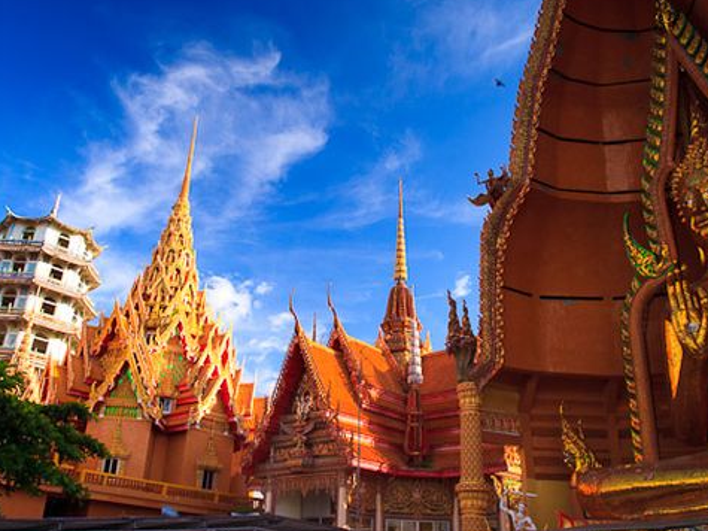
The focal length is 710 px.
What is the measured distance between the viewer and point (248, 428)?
24901mm

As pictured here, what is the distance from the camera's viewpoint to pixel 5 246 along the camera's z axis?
4222 centimetres

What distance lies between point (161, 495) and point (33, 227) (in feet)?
94.4

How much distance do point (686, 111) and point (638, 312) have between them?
2.55 metres

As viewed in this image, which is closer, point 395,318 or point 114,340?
point 114,340

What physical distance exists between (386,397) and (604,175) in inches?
457

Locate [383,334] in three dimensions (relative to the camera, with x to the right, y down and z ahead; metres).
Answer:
(1.18, 2.75, 29.40)

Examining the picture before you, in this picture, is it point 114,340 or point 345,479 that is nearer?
point 345,479

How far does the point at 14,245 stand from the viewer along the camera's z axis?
4224 centimetres

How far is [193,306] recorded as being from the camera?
2659cm

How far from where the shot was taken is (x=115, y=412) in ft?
76.0

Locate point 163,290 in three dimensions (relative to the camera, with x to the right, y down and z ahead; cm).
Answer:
(-702, 85, 2584)

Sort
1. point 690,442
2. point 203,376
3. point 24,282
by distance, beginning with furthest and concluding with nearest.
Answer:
point 24,282 → point 203,376 → point 690,442

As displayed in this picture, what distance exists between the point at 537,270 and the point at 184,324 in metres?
18.2

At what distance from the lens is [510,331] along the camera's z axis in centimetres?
921

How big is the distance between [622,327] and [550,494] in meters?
2.23

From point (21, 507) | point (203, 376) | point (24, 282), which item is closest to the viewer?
point (21, 507)

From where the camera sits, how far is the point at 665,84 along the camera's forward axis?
28.5 feet

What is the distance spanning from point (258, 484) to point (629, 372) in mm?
13973

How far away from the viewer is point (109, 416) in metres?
23.1

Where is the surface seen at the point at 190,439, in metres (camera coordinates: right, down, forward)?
(-5.23, 5.43, 22.87)

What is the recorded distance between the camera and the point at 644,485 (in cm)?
727

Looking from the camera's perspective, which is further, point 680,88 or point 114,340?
point 114,340
